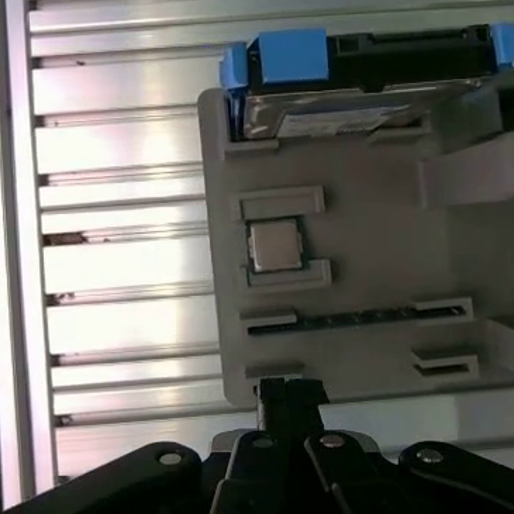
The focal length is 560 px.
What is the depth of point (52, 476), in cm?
36.3
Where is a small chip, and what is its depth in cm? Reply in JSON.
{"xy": [275, 240], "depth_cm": 35.7}
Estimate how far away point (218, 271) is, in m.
0.364
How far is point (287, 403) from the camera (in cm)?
14.1
